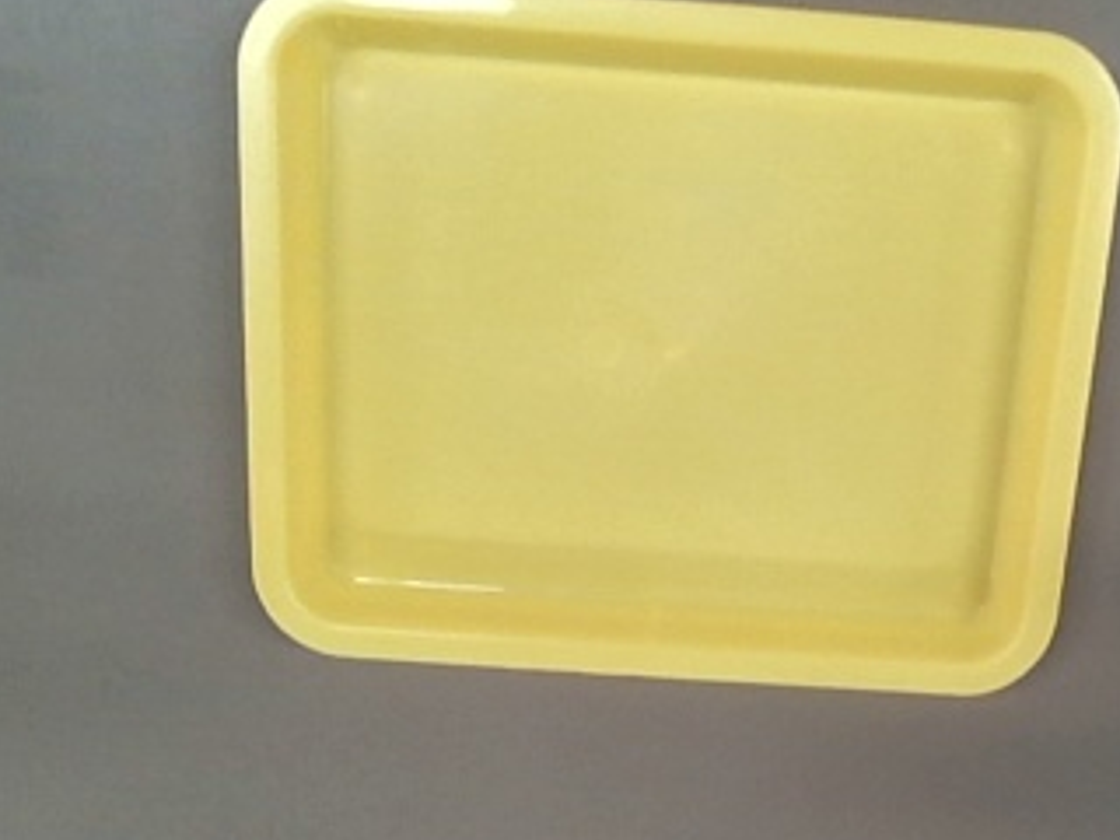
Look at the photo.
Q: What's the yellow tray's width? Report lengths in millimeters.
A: Approx. 332 mm
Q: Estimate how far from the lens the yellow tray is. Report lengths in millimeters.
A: Approx. 555 mm
